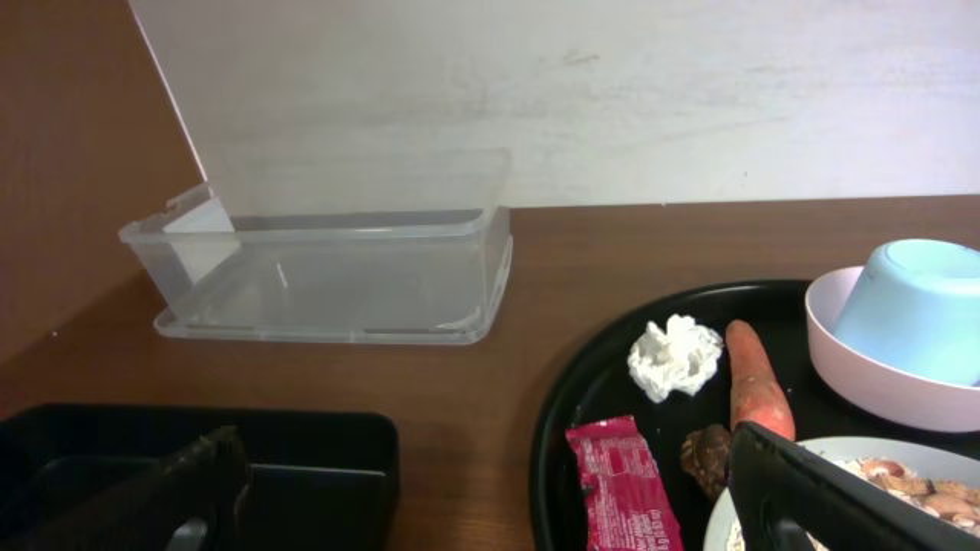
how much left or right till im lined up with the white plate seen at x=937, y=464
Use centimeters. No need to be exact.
22 centimeters right
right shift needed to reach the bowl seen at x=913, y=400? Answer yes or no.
yes
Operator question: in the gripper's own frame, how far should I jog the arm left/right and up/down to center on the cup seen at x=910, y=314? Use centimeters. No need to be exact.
23 centimeters right, 6 centimeters down
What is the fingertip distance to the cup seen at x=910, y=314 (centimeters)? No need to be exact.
29 centimeters
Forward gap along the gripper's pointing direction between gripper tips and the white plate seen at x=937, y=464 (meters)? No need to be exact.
0.11 meters
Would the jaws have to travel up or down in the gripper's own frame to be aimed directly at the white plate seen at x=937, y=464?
down
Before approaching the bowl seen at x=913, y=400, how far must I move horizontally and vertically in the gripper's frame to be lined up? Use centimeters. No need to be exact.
23 centimeters right, 11 centimeters down
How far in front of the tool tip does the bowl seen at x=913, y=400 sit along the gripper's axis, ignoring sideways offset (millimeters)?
141 millimeters
